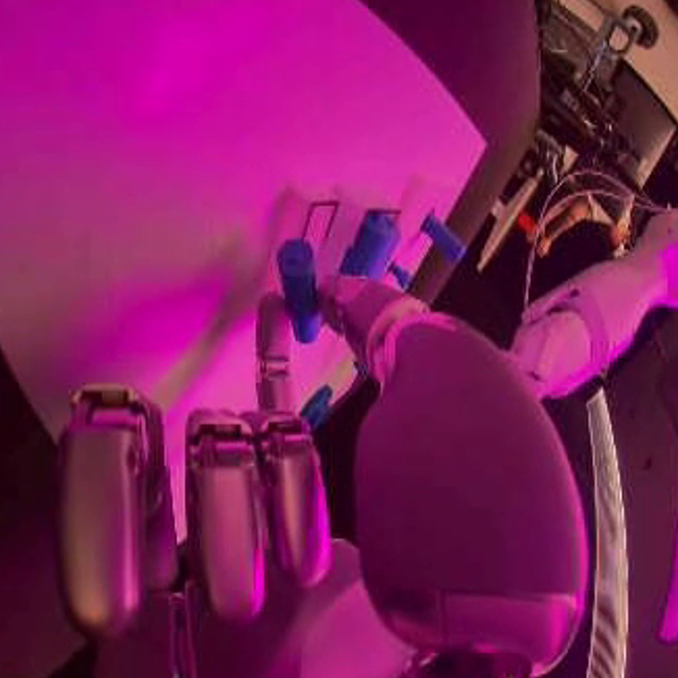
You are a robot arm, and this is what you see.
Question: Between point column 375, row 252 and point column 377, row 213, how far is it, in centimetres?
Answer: Estimated: 1.7 cm.

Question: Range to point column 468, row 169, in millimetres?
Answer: Estimated at 283 mm.

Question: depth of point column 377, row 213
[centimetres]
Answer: Looks like 14.3 cm.

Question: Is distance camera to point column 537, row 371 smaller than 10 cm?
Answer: No

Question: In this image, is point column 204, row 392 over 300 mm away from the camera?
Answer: No

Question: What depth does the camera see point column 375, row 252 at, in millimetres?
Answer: Maybe 147 mm.

